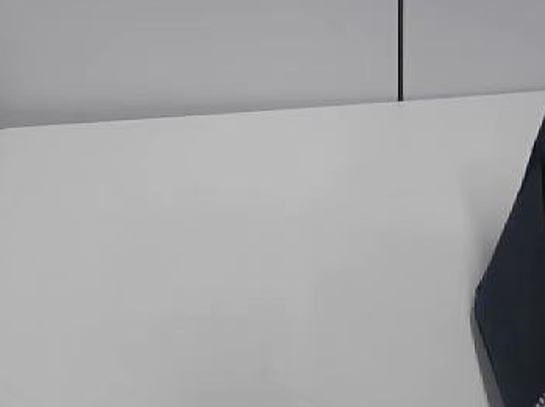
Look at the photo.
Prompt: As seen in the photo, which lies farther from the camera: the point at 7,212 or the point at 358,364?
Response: the point at 7,212

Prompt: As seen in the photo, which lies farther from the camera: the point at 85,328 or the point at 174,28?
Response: the point at 174,28

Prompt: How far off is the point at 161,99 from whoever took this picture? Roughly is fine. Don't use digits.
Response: seventy-three centimetres

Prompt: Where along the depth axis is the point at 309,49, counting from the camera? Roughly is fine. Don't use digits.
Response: sixty-nine centimetres

